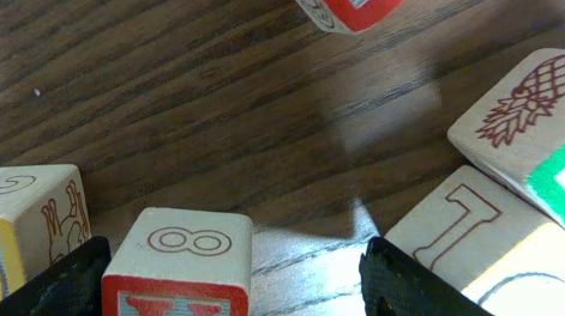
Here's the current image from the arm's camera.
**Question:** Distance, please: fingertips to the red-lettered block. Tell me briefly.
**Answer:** Roughly 20 millimetres.

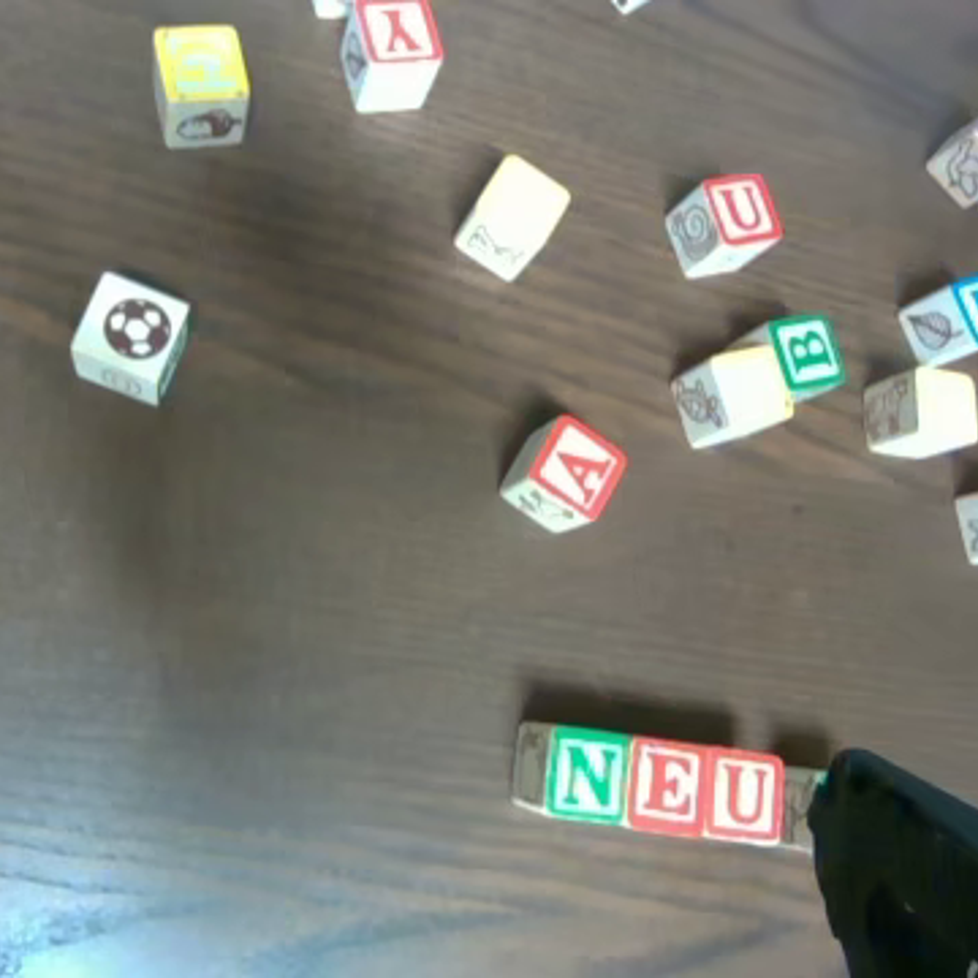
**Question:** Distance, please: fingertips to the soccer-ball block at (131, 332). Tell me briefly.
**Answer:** Roughly 226 millimetres.

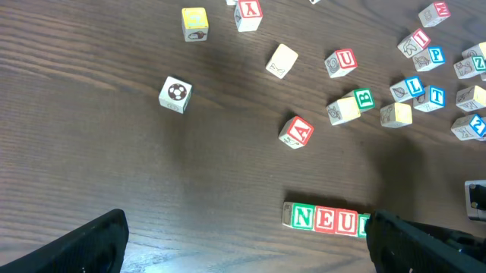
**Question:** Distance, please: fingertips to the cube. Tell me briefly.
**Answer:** Roughly 234 millimetres.

